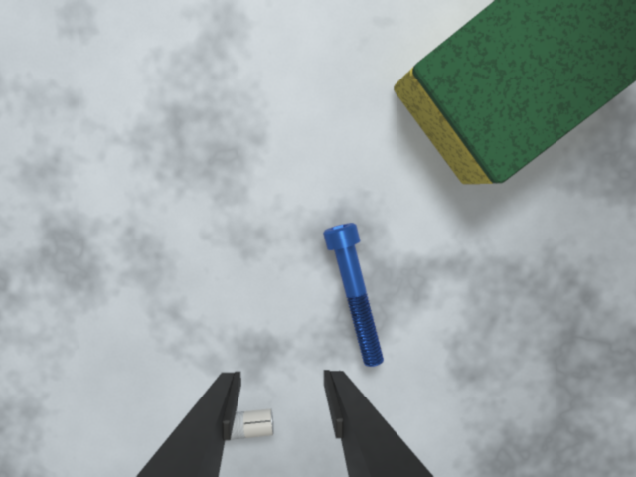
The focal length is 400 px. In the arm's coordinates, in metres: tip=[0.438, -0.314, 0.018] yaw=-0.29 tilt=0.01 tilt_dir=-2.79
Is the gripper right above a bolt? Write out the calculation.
Bolt: at (355, 289)
Going straight down, the gripper lands at: (283, 309)
Error right in the picture ≈ 0.038 m
Error up in the picture ≈ 0.015 m
Picture right, in the arm's axes = (cos(yaw), sin(yaw)) = (cos(-0.29), sin(-0.29)) = (0.958, -0.286)
Picture up, in the arm's axes = (-sin(yaw), cos(yaw)) = (0.286, 0.958)
Move = error right * picture right + error up * picture up = 0.038 * (0.958, -0.286) + 0.015 * (0.286, 0.958) = (0.041, 0.004) m
Target = tip + move = (0.438, -0.314) + (0.041, 0.004) = (0.479, -0.310) m
Length of the move = sqrt(0.041^2 + 0.004^2) = 0.041 m
Lined up (within 0.02 m)? 0.041 >= 0.02, so no
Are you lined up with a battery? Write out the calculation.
Battery: at (252, 424)
Going straight down, the gripper lands at: (283, 309)
Error right in the picture ≈ -0.018 m
Error up in the picture ≈ -0.063 m
Picture right, in the arm's axes = (cos(yaw), sin(yaw)) = (cos(-0.29), sin(-0.29)) = (0.958, -0.286)
Picture up, in the arm's axes = (-sin(yaw), cos(yaw)) = (0.286, 0.958)
Move = error right * picture right + error up * picture up = -0.018 * (0.958, -0.286) + (-0.063) * (0.286, 0.958) = (-0.035, -0.055) m
Target = tip + move = (0.438, -0.314) + (-0.035, -0.055) = (0.403, -0.369) m
Length of the move = sqrt((-0.035)^2 + (-0.055)^2) = 0.065 m
Lined up (within 0.02 m)? 0.065 >= 0.02, so no
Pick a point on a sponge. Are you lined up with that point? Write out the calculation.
Sponge: at (531, 77)
Going straight down, the gripper lands at: (283, 309)
Error right in the picture ≈ 0.113 m
Error up in the picture ≈ 0.118 m
Picture right, in the arm's axes = (cos(yaw), sin(yaw)) = (cos(-0.29), sin(-0.29)) = (0.958, -0.286)
Picture up, in the arm's axes = (-sin(yaw), cos(yaw)) = (0.286, 0.958)
Move = error right * picture right + error up * picture up = 0.113 * (0.958, -0.286) + 0.118 * (0.286, 0.958) = (0.142, 0.081) m
Target = tip + move = (0.438, -0.314) + (0.142, 0.081) = (0.580, -0.233) m
Length of the move = sqrt(0.142^2 + 0.081^2) = 0.163 m
Lined up (within 0.02 m)? 0.163 >= 0.02, so no
